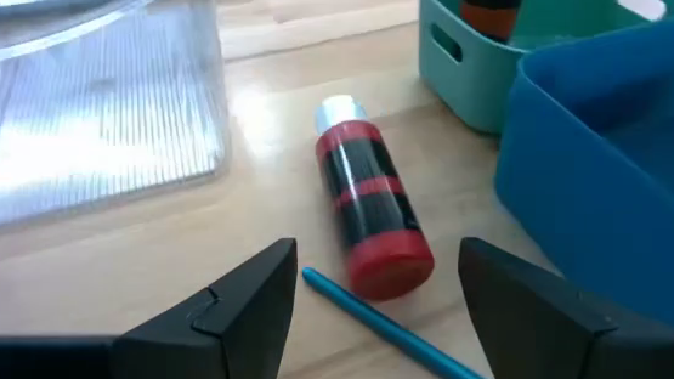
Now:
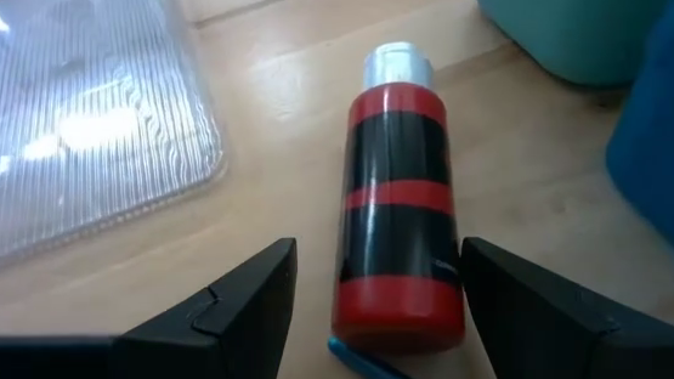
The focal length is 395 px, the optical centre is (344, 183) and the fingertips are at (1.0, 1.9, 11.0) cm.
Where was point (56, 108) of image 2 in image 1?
[91, 113]
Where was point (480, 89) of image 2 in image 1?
[419, 130]
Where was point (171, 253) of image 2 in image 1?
[182, 220]
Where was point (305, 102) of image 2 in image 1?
[289, 127]
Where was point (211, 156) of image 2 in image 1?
[216, 157]
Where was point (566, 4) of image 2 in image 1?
[471, 78]
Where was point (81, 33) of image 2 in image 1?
[113, 61]
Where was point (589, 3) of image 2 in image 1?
[483, 78]
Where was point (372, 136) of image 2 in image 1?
[340, 156]
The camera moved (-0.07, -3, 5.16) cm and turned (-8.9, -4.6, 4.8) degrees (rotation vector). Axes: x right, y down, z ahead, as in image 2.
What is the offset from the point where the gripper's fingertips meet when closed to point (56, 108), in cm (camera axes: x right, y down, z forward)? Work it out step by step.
Same point in image 1: (91, 113)
Lens distortion: small
With the camera's turn undone = (91, 113) rotated by (8.9, 4.6, -4.8) degrees = (118, 73)
Parallax in x = 118 - 56 = 62 px
Pixels from centre = 118 - 344 = -226 px
Depth = (focal length * move right - pixels from centre * move ahead) / parallax = (395 * (-0.07) - (-226) * 5.16) / 62 = (-27.65 - (-1166.16)) / 62 = 1138.51 / 62 = 18.4 cm
Right of the camera: about -13.6 cm
Down from the camera: about -3.5 cm
From the fingertips = (right, down, depth) - fingertips = (-13.6, -3.5, 18.4) - (1.0, 1.9, 11.0) = (-14.6, -5.4, 7.4) cm
Between the fingers? no
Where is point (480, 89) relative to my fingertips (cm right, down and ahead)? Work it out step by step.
Same point in image 1: (419, 130)
Lens distortion: small
With the camera's turn undone = (419, 130) rotated by (8.9, 4.6, -4.8) degrees = (448, 56)
Parallax in y = 56 - 89 = -33 px
Pixels from centre = 56 - 183 = -127 px
Depth = (focal length * move down - pixels from centre * move ahead) / parallax = (395 * (-3) - (-127) * 5.16) / (-33) = (-1185 - (-655.32)) / (-33) = -529.68 / (-33) = 16.1 cm
Right of the camera = (x - centre x) * depth / focal length = (480 - 344) * 16.1 / 395 = 5.5 cm
Down from the camera = (y - centre y) * depth / focal length = (89 - 183) * 16.1 / 395 = -3.8 cm
From the fingertips = (right, down, depth) - fingertips = (5.5, -3.8, 16.1) - (1.0, 1.9, 11.0) = (4.5, -5.7, 5.1) cm
Between the fingers? no
